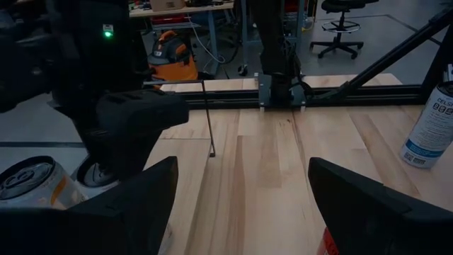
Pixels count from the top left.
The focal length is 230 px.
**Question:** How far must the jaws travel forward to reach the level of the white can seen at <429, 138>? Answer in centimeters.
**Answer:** 25.9 centimeters

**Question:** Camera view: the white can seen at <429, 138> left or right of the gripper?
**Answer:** right

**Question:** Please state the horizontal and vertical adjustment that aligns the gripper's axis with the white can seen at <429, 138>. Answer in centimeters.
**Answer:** 32.9 centimeters to the right, 8.9 centimeters down

